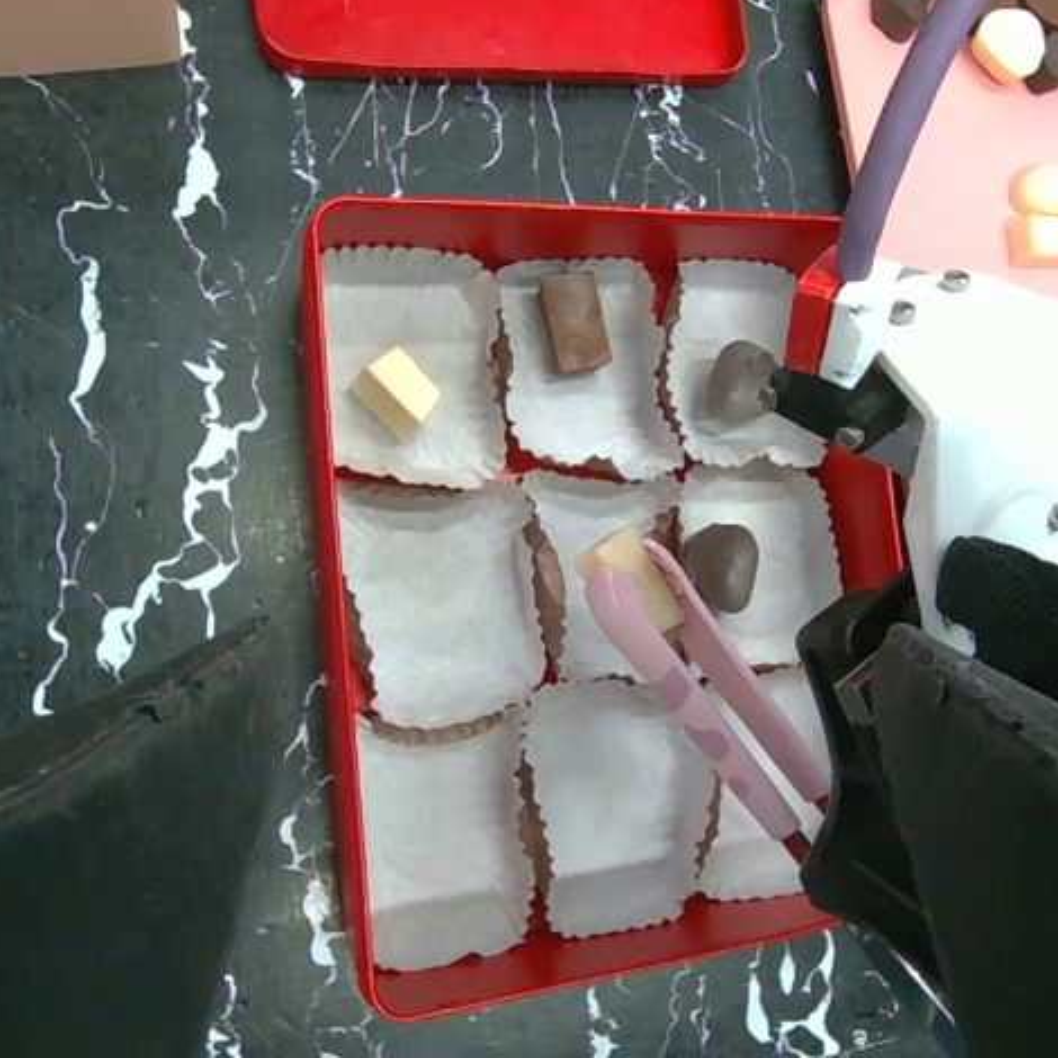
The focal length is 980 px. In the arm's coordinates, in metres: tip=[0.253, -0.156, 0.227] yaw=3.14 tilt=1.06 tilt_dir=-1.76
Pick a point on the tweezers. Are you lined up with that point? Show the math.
Tweezers: pixel (669, 674)
Going straight down, the gripper lands at: (397, 663)
Gap right in the image: about 0.071 m
Gap up in the image: about -0.004 m
Image right, in the arm's axes = (cos(yaw), sin(yaw)) = (cos(3.14), sin(3.14)) = (-1.000, 0.002)
Image up, in the arm's axes = (-sin(yaw), cos(yaw)) = (-0.002, -1.000)
Move = gap right * image right + gap up * image up = 0.071 * (-1.000, 0.002) + (-0.004) * (-0.002, -1.000) = (-0.071, 0.004) m
Goal = tip + move = (0.253, -0.156) + (-0.071, 0.004) = (0.182, -0.152) m
Distance to move = sqrt((-0.071)^2 + 0.004^2) = 0.071 m
Lined up (within 0.02 m)? 0.071 >= 0.02, so no
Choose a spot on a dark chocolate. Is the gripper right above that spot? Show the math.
Dark chocolate: pixel (568, 291)
Going straight down, the gripper lands at: (397, 663)
Gap right in the image: about 0.056 m
Gap up in the image: about 0.137 m
Image right, in the arm's axes = (cos(yaw), sin(yaw)) = (cos(3.14), sin(3.14)) = (-1.000, 0.002)
Image up, in the arm's axes = (-sin(yaw), cos(yaw)) = (-0.002, -1.000)
Move = gap right * image right + gap up * image up = 0.056 * (-1.000, 0.002) + 0.137 * (-0.002, -1.000) = (-0.056, -0.137) m
Goal = tip + move = (0.253, -0.156) + (-0.056, -0.137) = (0.197, -0.293) m
Distance to move = sqrt((-0.056)^2 + (-0.137)^2) = 0.148 m
Lined up (within 0.02 m)? 0.148 >= 0.02, so no
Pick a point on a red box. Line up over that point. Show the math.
Red box: pixel (503, 235)
Going straight down, the gripper lands at: (397, 663)
Gap right in the image: about 0.027 m
Gap up in the image: about 0.148 m
Image right, in the arm's axes = (cos(yaw), sin(yaw)) = (cos(3.14), sin(3.14)) = (-1.000, 0.002)
Image up, in the arm's axes = (-sin(yaw), cos(yaw)) = (-0.002, -1.000)
Move = gap right * image right + gap up * image up = 0.027 * (-1.000, 0.002) + 0.148 * (-0.002, -1.000) = (-0.027, -0.148) m
Goal = tip + move = (0.253, -0.156) + (-0.027, -0.148) = (0.226, -0.304) m
Distance to move = sqrt((-0.027)^2 + (-0.148)^2) = 0.150 m
Lined up before moving (within 0.02 m)? 0.150 >= 0.02, so no
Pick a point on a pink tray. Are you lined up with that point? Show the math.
Pink tray: pixel (1000, 129)
Going straight down, the gripper lands at: (397, 663)
Gap right in the image: about 0.276 m
Gap up in the image: about 0.253 m
Image right, in the arm's axes = (cos(yaw), sin(yaw)) = (cos(3.14), sin(3.14)) = (-1.000, 0.002)
Image up, in the arm's axes = (-sin(yaw), cos(yaw)) = (-0.002, -1.000)
Move = gap right * image right + gap up * image up = 0.276 * (-1.000, 0.002) + 0.253 * (-0.002, -1.000) = (-0.277, -0.252) m
Goal = tip + move = (0.253, -0.156) + (-0.277, -0.252) = (-0.024, -0.408) m
Distance to move = sqrt((-0.277)^2 + (-0.252)^2) = 0.374 m
Lined up (within 0.02 m)? 0.374 >= 0.02, so no
